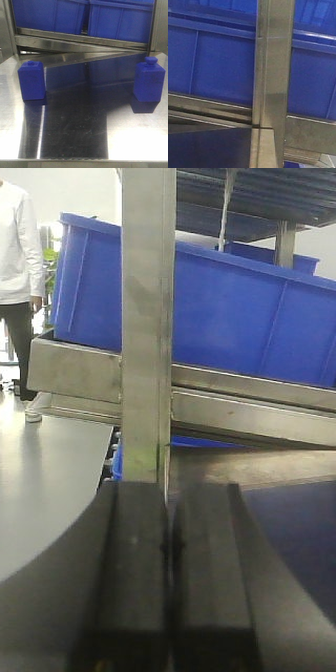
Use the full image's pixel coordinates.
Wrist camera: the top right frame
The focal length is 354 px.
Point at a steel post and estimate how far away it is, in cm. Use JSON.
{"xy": [276, 39], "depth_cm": 64.2}
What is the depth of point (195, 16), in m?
0.71
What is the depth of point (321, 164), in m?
0.76
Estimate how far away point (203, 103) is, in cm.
73.1
